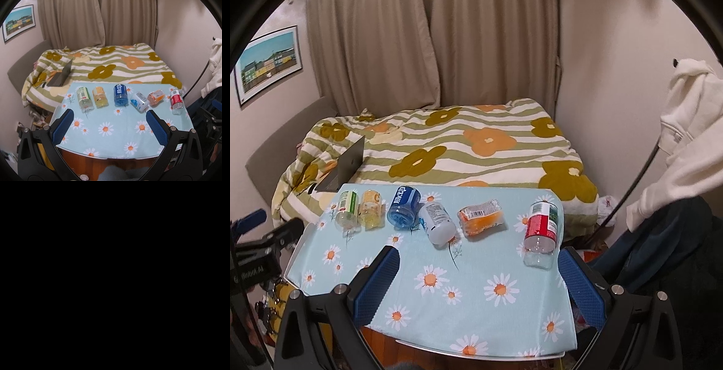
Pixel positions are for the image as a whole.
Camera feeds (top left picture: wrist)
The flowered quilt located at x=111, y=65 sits 93.4 cm from the camera.
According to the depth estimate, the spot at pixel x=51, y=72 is 92.7 cm from the camera.
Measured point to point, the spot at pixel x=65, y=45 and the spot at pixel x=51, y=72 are 86.4 cm apart.
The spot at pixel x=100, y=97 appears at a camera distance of 37.4 cm.
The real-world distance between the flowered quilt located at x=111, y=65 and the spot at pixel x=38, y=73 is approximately 96.2 cm.
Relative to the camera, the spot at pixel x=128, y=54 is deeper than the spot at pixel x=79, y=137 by 84.7 cm.
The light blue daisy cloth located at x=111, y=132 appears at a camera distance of 31.2 cm.
